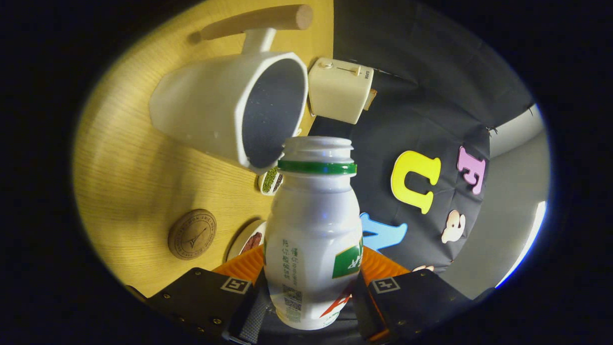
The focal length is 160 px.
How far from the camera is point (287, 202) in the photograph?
0.08m

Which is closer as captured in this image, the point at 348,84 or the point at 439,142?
the point at 348,84

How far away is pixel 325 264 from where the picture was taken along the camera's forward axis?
0.216 ft

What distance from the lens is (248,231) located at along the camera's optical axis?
0.899ft

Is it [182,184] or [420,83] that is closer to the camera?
[182,184]

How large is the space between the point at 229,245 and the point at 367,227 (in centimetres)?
56.7

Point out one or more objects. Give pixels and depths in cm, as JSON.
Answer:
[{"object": "bottle", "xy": [314, 231], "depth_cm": 6.8}]

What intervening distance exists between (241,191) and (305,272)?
0.726 ft

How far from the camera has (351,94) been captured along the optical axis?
0.32 metres

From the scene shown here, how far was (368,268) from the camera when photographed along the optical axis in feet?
0.28

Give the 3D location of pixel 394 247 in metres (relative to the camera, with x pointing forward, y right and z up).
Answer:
(0.603, 0.406, -0.397)

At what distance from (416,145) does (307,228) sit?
0.77 m

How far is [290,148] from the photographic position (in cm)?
7.9

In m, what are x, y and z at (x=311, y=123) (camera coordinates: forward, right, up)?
(0.547, 0.017, 0.197)

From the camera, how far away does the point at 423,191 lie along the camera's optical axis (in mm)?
612

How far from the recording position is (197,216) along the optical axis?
15.4cm

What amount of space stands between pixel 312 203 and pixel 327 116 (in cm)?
44.4
